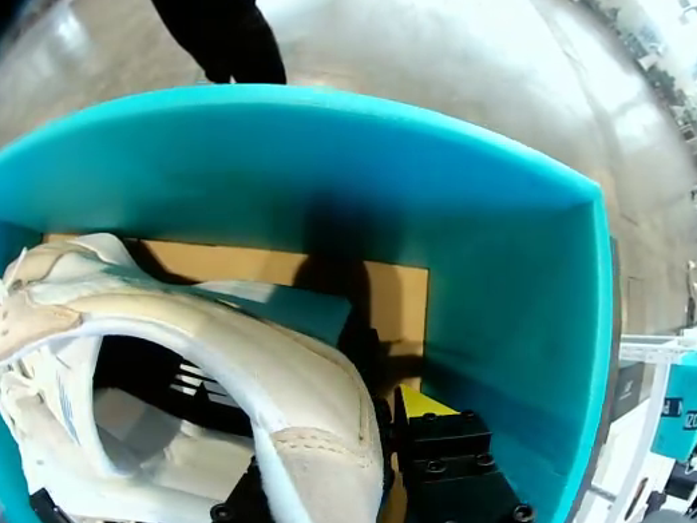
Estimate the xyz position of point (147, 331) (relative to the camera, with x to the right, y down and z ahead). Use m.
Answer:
(-0.066, 0.021, 0.072)

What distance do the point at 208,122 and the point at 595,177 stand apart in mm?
2333

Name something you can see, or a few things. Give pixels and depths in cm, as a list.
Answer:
- shoe [303, 395]: 6.9 cm

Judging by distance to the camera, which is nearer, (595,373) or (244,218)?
(595,373)

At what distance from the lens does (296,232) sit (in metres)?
0.134

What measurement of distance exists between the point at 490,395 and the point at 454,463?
2.15 inches

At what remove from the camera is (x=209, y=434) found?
108 mm

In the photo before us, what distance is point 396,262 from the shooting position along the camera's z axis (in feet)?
0.597

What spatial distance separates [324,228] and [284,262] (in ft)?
0.205

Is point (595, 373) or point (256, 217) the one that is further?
point (256, 217)

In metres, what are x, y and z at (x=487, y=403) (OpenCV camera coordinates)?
(0.063, 0.064, 0.106)

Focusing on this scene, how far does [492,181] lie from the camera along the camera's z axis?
0.068 meters

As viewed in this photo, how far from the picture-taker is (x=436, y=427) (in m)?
0.073

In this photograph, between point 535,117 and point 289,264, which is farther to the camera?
point 535,117

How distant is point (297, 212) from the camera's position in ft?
0.351

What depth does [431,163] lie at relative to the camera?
6.6 cm

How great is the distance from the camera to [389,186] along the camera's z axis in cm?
8.0

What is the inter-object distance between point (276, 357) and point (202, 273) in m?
0.121
